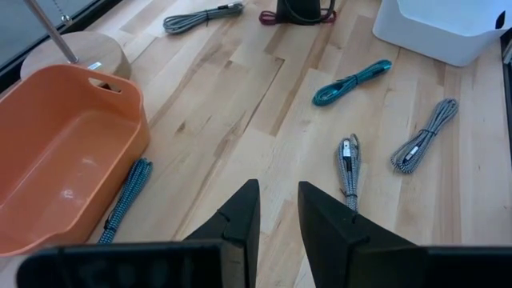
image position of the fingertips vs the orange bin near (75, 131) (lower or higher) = Lower
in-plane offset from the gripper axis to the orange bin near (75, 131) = Left 26.2 cm; down 4.6 cm
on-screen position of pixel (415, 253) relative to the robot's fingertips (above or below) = Below
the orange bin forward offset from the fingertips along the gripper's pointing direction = 24.1 cm
